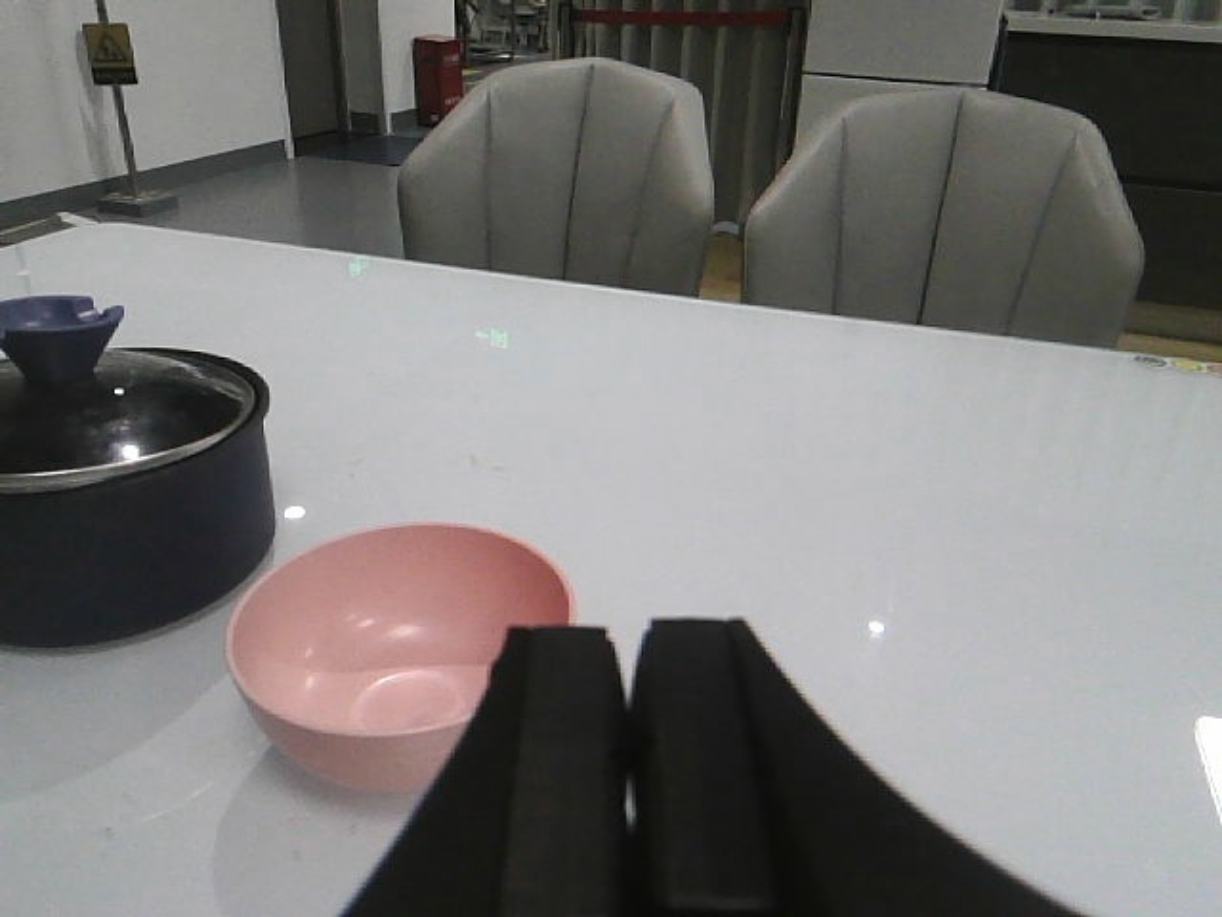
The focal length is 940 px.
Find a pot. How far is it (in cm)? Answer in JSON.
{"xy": [138, 514], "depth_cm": 41.2}
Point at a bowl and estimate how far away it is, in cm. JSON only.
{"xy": [363, 648], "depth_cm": 40.8}
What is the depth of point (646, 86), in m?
1.355
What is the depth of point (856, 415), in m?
0.696
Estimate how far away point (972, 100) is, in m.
1.229
